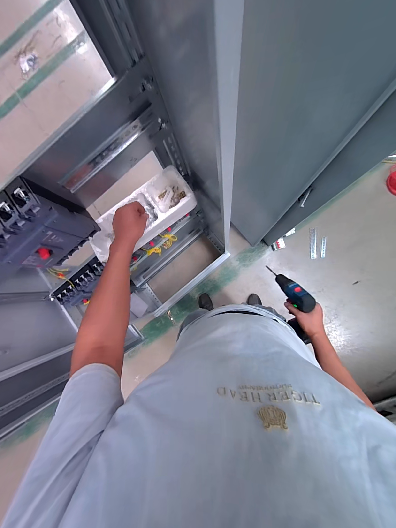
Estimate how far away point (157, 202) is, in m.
0.564
